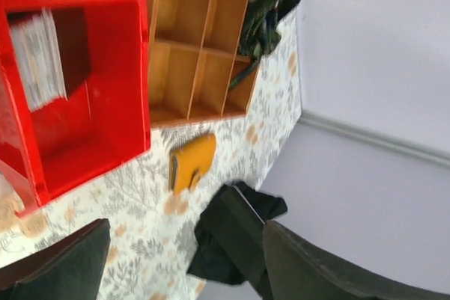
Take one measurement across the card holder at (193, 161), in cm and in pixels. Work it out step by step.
Physical span ≈ 9.3 cm
Edge pixels: (191, 191), (193, 138)
Span in the image = √((193 - 191)² + (191 - 138)²) = 53 px
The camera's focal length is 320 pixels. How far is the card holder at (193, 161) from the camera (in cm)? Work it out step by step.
Depth = focal length · physical span / span in the image = 320 · 9.3 / 53 = 56.2 cm
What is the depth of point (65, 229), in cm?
37.4
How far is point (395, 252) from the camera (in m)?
0.784
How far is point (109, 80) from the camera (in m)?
0.293
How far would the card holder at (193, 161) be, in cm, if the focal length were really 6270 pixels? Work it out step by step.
Depth = focal length · physical span / span in the image = 6270 · 9.3 / 53 = 1100.2 cm
